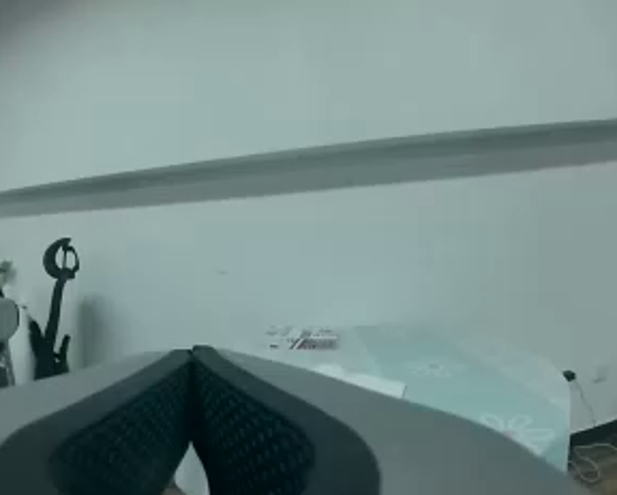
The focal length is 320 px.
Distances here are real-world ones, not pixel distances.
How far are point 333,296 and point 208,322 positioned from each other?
0.588 metres

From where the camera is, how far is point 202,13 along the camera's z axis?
1320 millimetres

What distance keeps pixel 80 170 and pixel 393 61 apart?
5.329ft

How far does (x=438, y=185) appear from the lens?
1455 mm

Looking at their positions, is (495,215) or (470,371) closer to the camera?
(470,371)

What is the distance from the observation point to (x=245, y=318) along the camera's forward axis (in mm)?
1488

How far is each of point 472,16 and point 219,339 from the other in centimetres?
189.0

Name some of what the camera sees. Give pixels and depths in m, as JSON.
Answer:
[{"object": "table", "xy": [453, 376], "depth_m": 0.865}]

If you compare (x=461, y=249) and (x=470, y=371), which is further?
(x=461, y=249)

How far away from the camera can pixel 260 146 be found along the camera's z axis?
132.8cm

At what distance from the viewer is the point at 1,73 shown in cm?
138.8

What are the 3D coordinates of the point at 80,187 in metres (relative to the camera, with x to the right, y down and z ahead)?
(-1.288, -0.323, 1.515)

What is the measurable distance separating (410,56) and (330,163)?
58.2 cm

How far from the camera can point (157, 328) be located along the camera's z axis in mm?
1517

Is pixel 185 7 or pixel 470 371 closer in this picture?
pixel 470 371

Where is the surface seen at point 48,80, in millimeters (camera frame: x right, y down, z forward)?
(-1540, -1021, 1369)

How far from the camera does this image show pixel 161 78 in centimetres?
134.0

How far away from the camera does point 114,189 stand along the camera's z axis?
5.002ft
